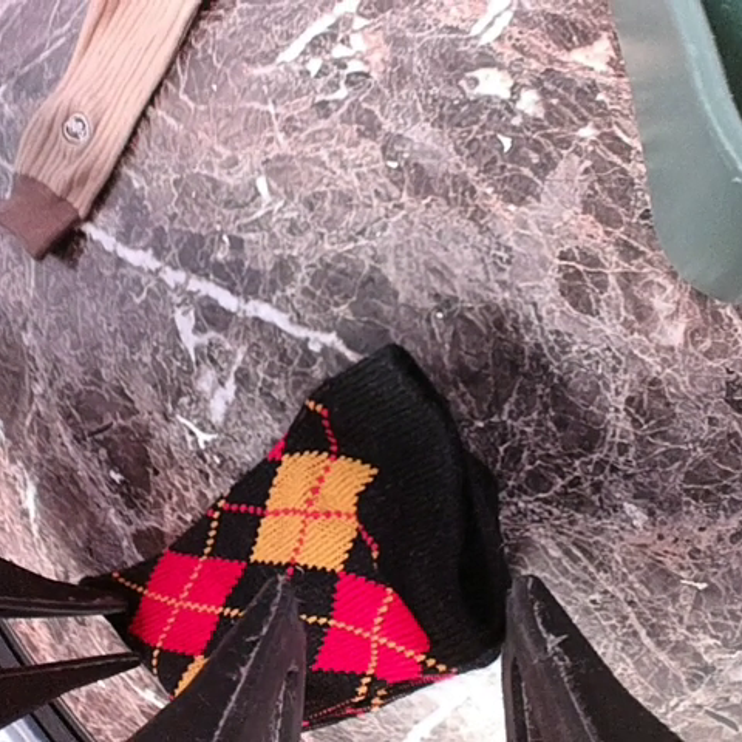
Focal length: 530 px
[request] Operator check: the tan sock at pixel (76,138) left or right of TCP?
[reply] Left.
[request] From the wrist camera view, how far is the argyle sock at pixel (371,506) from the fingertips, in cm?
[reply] 5.0 centimeters.
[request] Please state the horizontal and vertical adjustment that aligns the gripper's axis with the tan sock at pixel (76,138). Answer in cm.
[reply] 14.7 centimeters left / 9.9 centimeters up.
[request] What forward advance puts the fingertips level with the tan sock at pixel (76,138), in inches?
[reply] 6.2 inches.
